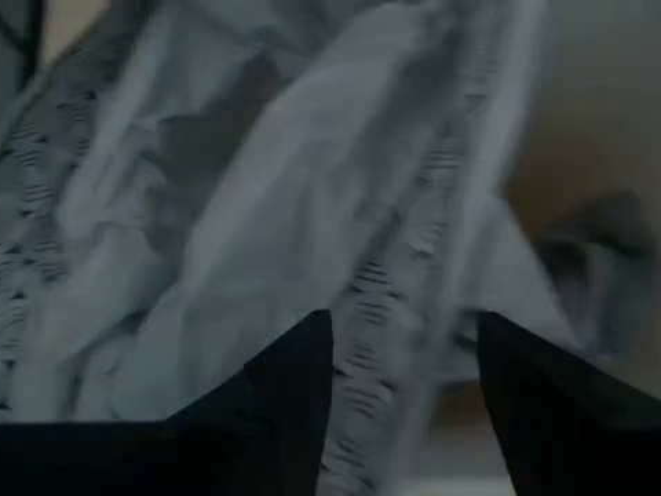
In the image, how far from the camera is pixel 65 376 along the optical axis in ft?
0.465

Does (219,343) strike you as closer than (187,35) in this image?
Yes

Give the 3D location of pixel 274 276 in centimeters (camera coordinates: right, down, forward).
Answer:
(-1.6, 0.8, 12.8)

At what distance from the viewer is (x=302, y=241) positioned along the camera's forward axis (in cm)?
13.1

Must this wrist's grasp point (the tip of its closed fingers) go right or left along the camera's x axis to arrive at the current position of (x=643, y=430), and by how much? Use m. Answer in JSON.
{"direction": "right", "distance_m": 0.019}

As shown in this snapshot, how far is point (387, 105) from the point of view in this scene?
0.447 ft

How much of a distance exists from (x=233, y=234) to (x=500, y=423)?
0.275 feet

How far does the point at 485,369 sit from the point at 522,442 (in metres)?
0.019

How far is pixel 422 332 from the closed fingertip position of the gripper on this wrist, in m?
0.015

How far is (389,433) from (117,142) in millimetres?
128

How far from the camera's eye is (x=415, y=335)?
12.1cm

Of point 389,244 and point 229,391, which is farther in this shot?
point 389,244

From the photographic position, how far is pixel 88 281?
145 millimetres

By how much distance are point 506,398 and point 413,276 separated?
0.048 metres

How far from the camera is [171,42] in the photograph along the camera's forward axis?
0.550 ft

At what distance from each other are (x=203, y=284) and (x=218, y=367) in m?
0.023

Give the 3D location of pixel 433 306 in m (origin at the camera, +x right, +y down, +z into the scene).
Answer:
(0.028, 0.016, 0.122)

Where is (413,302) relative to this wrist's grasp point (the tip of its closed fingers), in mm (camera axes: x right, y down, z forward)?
(6, -4, 15)

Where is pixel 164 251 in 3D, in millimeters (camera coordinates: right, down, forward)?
(-54, 1, 149)

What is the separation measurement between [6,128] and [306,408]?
6.34 inches

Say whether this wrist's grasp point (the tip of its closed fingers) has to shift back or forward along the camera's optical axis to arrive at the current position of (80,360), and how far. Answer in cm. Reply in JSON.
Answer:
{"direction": "forward", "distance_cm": 3.3}

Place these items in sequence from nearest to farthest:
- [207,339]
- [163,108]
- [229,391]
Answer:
[229,391]
[207,339]
[163,108]

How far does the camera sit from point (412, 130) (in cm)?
13.8

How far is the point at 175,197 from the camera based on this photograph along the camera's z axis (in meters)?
0.160

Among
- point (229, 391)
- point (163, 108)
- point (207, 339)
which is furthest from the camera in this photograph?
point (163, 108)

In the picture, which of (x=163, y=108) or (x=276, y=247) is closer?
(x=276, y=247)

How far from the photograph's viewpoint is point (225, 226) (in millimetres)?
130
